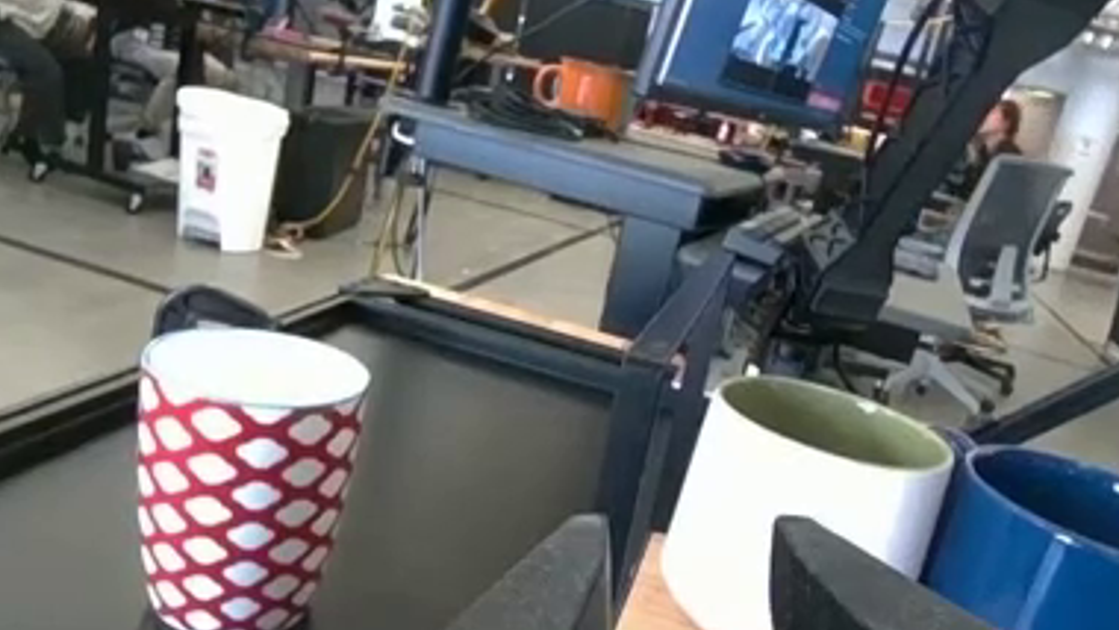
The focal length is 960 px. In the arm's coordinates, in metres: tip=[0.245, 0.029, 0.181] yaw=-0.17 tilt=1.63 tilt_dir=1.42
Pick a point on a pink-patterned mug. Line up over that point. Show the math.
Pink-patterned mug: at (254, 393)
Spot straight below the gripper: below the picture
Error right in the picture ≈ -0.129 m
Error up in the picture ≈ 0.250 m
Picture right, in the arm's axes = (cos(yaw), sin(yaw)) = (cos(-0.17), sin(-0.17)) = (0.986, -0.169)
Picture up, in the arm's axes = (-sin(yaw), cos(yaw)) = (0.169, 0.986)
Move = error right × picture right + error up × picture up = -0.129 × (0.986, -0.169) + 0.250 × (0.169, 0.986) = (-0.085, 0.268) m
Goal = tip + move = (0.245, 0.029) + (-0.085, 0.268) = (0.160, 0.297) m
Length of the move = √((-0.085)² + 0.268²) = 0.281 m
Already lined up (within 0.02 m)? 0.281 ≥ 0.02, so no
